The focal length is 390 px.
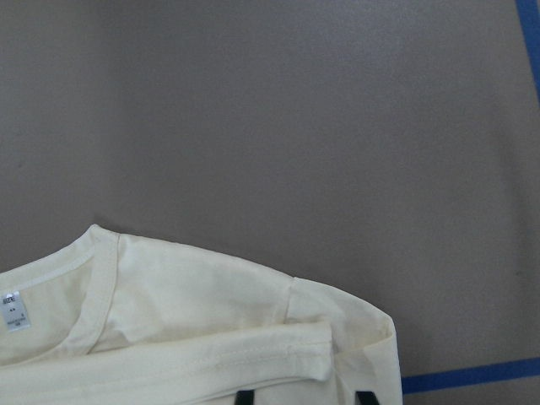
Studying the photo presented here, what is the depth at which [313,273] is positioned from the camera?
9.15 inches

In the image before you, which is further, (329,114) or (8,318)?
(8,318)

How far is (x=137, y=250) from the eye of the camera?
0.25 m

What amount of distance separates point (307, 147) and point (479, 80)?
10.0cm

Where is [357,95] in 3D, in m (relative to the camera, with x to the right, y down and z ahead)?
(0.050, -0.061, 0.225)

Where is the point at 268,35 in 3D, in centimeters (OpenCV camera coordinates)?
(-0.1, -10.0, 23.3)

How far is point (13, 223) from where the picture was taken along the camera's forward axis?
27.0cm

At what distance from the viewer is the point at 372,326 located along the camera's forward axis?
224 millimetres

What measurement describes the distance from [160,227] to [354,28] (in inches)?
6.61

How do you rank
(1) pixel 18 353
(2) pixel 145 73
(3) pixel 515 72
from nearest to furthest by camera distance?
1. (3) pixel 515 72
2. (2) pixel 145 73
3. (1) pixel 18 353

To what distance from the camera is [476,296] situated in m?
0.22

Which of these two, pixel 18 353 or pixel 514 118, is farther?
pixel 18 353

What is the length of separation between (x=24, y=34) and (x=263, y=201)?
20.1cm

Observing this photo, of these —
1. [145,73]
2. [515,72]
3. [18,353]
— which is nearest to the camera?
[515,72]

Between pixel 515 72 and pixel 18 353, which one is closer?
pixel 515 72

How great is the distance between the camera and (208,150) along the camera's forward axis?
0.24 meters

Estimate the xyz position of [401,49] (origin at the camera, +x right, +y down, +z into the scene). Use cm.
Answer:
(7.3, -8.6, 22.0)

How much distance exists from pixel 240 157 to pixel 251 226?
0.140 ft

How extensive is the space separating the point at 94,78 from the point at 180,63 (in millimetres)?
61

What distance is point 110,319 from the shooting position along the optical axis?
25.3cm

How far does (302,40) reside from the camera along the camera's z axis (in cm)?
23.0

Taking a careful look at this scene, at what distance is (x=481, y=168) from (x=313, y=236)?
10.0 centimetres

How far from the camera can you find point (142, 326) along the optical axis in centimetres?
24.8
